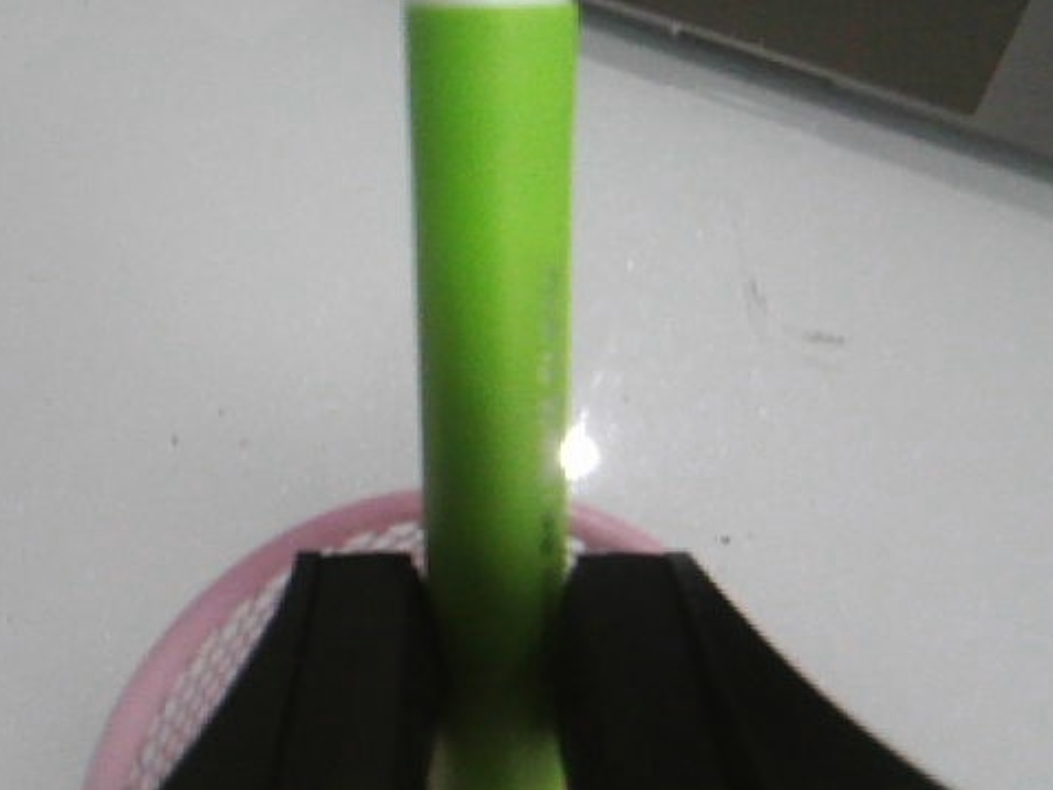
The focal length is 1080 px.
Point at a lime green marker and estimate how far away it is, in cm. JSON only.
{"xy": [491, 23], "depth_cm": 8.2}
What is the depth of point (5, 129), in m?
0.345
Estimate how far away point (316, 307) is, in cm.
30.0
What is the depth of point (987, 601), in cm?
24.8
